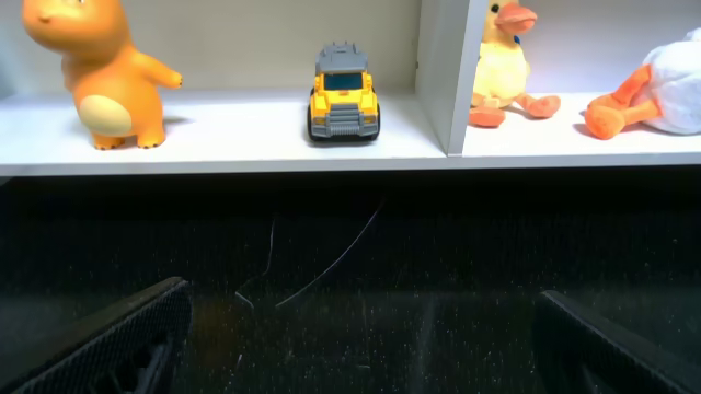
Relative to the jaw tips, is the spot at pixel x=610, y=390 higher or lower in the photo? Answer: lower
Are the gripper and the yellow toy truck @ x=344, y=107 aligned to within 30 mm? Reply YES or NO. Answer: YES
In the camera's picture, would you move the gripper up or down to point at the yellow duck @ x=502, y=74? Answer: up
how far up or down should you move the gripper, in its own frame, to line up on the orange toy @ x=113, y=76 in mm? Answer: 36 mm up
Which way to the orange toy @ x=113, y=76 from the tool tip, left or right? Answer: left
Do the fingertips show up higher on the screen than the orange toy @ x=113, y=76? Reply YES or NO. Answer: NO
